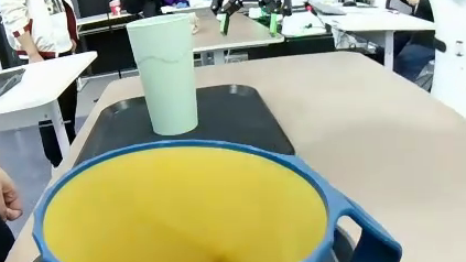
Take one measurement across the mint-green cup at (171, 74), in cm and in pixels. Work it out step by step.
Physical size ≈ 7.1 cm
Opposite edges: (141, 82), (192, 69)
Apparent size = sqrt((192 - 141)^2 + (82 - 69)^2) = 53 px
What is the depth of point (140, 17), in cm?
382.5
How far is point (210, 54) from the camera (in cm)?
176.0
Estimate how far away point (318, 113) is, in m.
0.56
